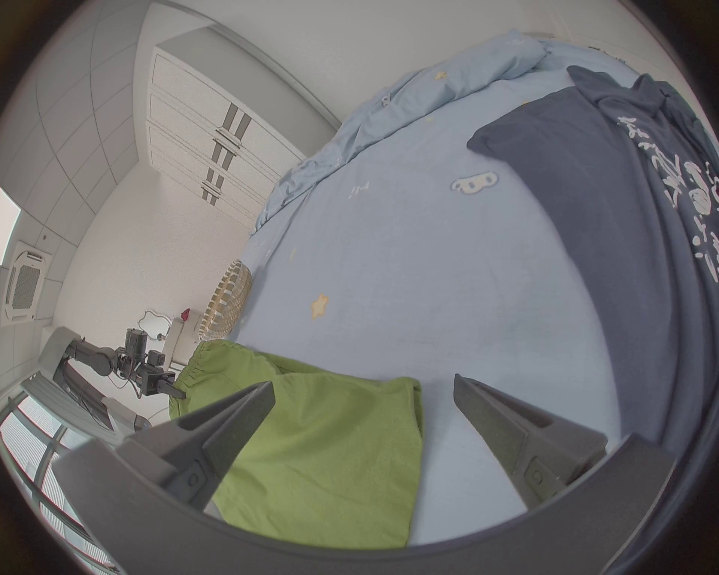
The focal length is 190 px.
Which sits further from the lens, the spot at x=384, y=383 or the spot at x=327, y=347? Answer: the spot at x=327, y=347
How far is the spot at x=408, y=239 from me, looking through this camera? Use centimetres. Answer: 20.3 centimeters
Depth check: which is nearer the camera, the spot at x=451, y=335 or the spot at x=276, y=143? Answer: the spot at x=451, y=335
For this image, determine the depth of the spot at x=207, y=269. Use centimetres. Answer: 234.1 centimeters
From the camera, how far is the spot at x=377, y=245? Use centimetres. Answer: 23.3 centimeters
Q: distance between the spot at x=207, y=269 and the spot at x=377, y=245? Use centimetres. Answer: 303.7 centimeters
